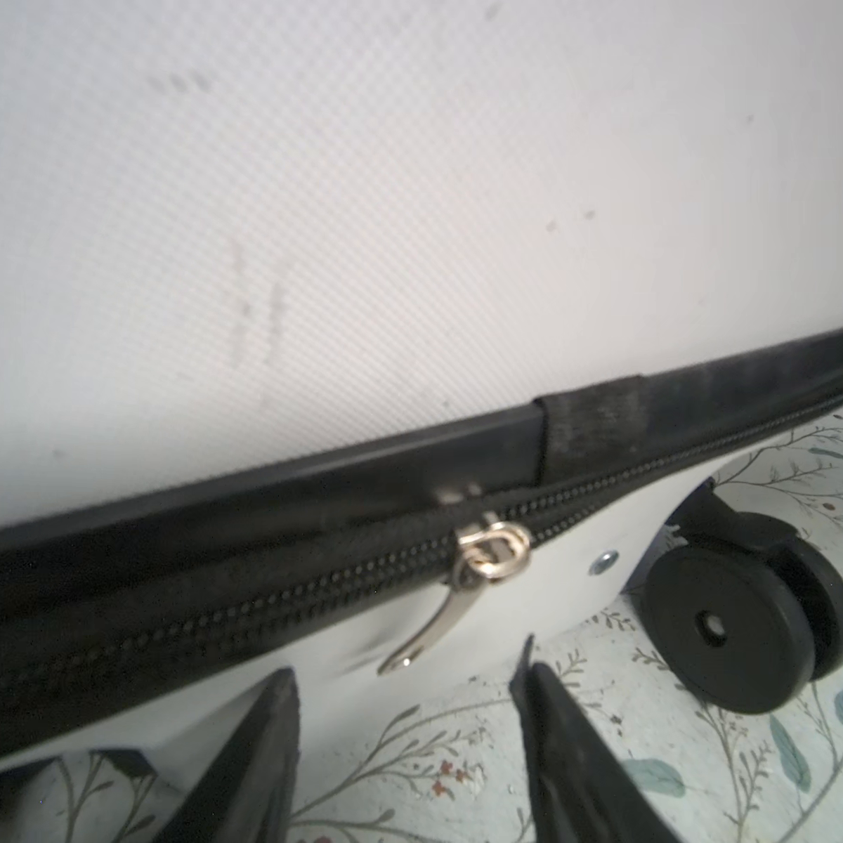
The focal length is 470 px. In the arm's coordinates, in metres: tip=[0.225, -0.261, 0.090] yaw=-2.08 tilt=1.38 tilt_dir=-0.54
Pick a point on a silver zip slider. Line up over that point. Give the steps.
Silver zip slider: at (490, 549)
Spot straight below the gripper: (406, 695)
Offset right in the image: about 0.006 m
Offset up in the image: about 0.005 m
Image right, in the arm's axes = (cos(yaw), sin(yaw)) = (cos(-2.08), sin(-2.08)) = (-0.487, -0.873)
Image up, in the arm's axes = (-sin(yaw), cos(yaw)) = (0.873, -0.487)
Move = offset right * image right + offset up * image up = 0.006 * (-0.487, -0.873) + 0.005 * (0.873, -0.487) = (0.001, -0.008) m
New position = tip + move = (0.225, -0.261) + (0.001, -0.008) = (0.226, -0.269) m
Length of the move = sqrt(0.001^2 + (-0.008)^2) = 0.008 m
Lined up before the move (within 0.02 m)? 0.008 < 0.02, so yes
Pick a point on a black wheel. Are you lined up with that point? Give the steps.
Black wheel: at (725, 619)
Spot straight below the gripper: (406, 695)
Offset right in the image: about 0.124 m
Offset up in the image: about 0.050 m
Image right, in the arm's axes = (cos(yaw), sin(yaw)) = (cos(-2.08), sin(-2.08)) = (-0.487, -0.873)
Image up, in the arm's axes = (-sin(yaw), cos(yaw)) = (0.873, -0.487)
Move = offset right * image right + offset up * image up = 0.124 * (-0.487, -0.873) + 0.050 * (0.873, -0.487) = (-0.017, -0.133) m
New position = tip + move = (0.225, -0.261) + (-0.017, -0.133) = (0.208, -0.394) m
Length of the move = sqrt((-0.017)^2 + (-0.133)^2) = 0.134 m
Lined up (within 0.02 m)? 0.134 >= 0.02, so no
